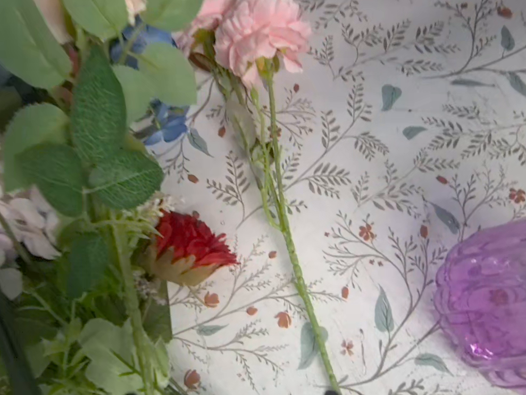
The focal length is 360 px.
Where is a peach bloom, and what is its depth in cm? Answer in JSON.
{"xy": [264, 28], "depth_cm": 27.2}
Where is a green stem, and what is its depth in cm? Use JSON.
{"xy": [143, 345], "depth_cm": 17.8}
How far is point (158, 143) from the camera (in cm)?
31.7
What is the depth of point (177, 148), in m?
0.316
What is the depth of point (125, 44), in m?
0.197
